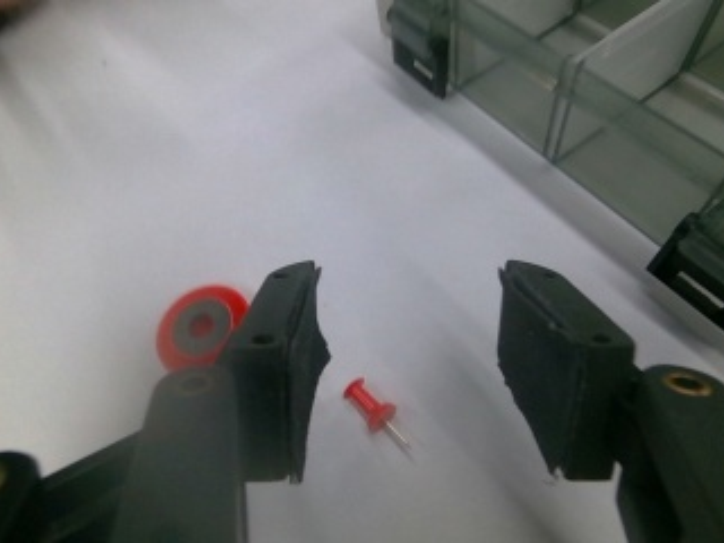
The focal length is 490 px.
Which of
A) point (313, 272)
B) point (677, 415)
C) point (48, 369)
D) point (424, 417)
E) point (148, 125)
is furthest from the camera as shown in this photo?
point (148, 125)

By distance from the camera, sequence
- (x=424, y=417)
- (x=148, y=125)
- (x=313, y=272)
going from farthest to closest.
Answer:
(x=148, y=125) > (x=424, y=417) > (x=313, y=272)

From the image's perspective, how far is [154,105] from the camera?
0.21m

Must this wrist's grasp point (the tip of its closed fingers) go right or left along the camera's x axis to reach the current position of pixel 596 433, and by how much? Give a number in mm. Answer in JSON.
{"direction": "right", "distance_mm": 24}

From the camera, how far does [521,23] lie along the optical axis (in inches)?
7.04

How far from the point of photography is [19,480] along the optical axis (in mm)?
56

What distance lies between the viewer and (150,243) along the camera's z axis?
0.569 feet

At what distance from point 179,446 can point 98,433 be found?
0.336 feet

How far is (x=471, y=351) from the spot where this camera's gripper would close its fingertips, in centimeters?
3.5

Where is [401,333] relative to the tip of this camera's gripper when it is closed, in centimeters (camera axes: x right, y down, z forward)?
(0.1, 1.2, 3.0)

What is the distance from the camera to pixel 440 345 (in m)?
0.14

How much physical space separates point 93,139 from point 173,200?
0.185 ft

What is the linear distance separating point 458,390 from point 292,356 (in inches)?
2.77

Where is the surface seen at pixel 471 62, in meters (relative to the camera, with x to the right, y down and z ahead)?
(0.036, -0.068, 0.160)

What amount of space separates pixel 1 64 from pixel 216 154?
0.483 feet

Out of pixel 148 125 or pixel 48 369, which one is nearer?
pixel 48 369

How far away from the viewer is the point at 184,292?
161 mm

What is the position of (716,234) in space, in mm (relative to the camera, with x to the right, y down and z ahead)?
(82, -9, 112)

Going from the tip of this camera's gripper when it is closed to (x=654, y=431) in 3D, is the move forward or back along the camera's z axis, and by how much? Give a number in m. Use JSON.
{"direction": "back", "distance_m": 0.053}

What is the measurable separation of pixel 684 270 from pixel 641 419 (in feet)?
0.26

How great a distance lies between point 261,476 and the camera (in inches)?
3.03

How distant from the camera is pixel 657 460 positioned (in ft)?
0.19

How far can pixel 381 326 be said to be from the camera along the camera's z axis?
0.14m

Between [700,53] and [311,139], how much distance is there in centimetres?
13.6

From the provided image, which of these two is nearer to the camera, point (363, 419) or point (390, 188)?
point (363, 419)

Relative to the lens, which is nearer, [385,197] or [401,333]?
[401,333]

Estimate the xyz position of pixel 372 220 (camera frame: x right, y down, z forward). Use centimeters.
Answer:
(0.3, -1.7, 16.3)
